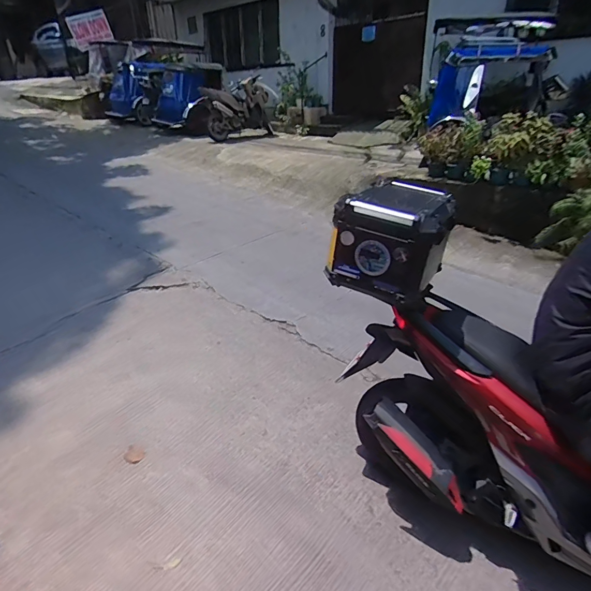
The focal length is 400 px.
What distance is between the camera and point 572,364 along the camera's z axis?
117.5cm

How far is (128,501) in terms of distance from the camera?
166.1 cm

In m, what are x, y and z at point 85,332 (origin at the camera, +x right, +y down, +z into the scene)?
(-1.272, 0.224, 2.442)

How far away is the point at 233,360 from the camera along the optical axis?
2371 mm

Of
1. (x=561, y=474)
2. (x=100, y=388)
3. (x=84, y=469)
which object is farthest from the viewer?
(x=100, y=388)

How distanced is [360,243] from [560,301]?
599mm

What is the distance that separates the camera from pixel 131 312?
2.65m

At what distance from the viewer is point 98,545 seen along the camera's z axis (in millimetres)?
1516

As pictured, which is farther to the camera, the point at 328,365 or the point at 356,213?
the point at 328,365

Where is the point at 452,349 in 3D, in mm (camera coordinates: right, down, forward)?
(522, 180, 1338)

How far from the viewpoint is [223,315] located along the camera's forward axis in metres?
2.63

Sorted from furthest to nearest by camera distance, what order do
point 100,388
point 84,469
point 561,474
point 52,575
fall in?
point 100,388 > point 84,469 > point 52,575 > point 561,474

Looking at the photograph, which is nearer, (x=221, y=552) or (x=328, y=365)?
(x=221, y=552)

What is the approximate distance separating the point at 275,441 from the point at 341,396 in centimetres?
43.5

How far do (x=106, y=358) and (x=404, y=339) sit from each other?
66.62 inches

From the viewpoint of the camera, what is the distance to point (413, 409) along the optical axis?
5.243 feet

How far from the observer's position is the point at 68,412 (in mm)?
2004

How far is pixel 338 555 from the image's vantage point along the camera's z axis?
151.7 cm

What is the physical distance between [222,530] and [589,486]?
4.150 feet

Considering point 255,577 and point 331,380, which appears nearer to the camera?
point 255,577

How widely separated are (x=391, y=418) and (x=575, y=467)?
565 millimetres

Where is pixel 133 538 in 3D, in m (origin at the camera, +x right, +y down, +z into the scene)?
(-0.615, 0.924, 1.531)

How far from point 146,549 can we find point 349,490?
2.691 feet
